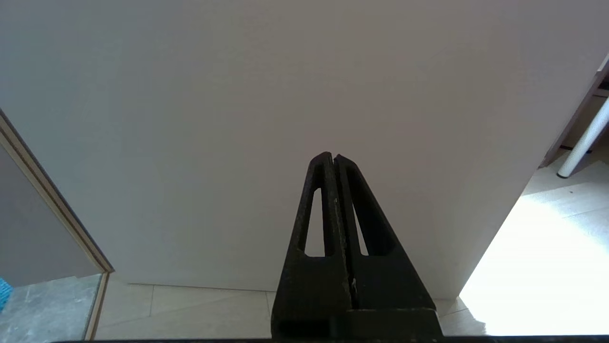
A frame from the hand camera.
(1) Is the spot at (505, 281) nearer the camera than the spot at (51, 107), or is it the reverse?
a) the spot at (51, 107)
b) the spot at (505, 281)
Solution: a) the spot at (51, 107)
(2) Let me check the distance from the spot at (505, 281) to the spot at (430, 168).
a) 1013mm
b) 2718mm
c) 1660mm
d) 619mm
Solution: d) 619mm
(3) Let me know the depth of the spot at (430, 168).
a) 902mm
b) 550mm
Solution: b) 550mm
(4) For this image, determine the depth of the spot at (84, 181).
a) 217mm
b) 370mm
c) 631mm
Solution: c) 631mm
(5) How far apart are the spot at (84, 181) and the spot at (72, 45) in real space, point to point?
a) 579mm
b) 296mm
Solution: b) 296mm
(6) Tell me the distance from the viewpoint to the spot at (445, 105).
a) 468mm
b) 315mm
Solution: a) 468mm
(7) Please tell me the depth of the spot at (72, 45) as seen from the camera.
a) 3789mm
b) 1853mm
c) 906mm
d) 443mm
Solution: d) 443mm
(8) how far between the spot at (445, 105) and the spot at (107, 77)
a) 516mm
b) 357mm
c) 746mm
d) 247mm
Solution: a) 516mm
